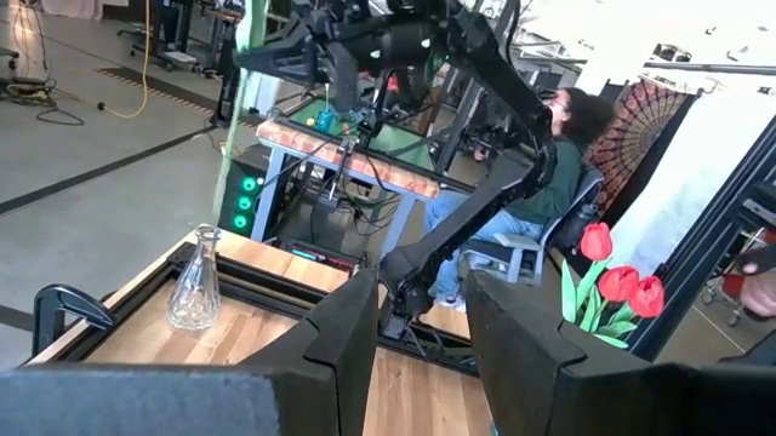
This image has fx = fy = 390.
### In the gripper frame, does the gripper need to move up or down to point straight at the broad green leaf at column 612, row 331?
down

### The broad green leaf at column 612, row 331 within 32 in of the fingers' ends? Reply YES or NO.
YES

